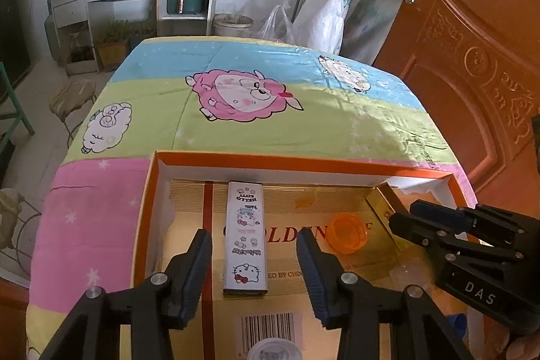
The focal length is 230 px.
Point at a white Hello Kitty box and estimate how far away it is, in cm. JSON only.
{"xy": [244, 230], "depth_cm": 13.7}
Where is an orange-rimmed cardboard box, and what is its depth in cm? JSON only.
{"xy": [184, 198], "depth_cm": 15.8}
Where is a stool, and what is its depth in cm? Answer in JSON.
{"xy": [72, 97], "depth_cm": 72.0}
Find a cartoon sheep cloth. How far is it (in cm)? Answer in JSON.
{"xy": [228, 95], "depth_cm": 24.1}
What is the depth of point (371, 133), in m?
0.24
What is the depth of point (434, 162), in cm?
25.3
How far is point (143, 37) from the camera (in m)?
1.16
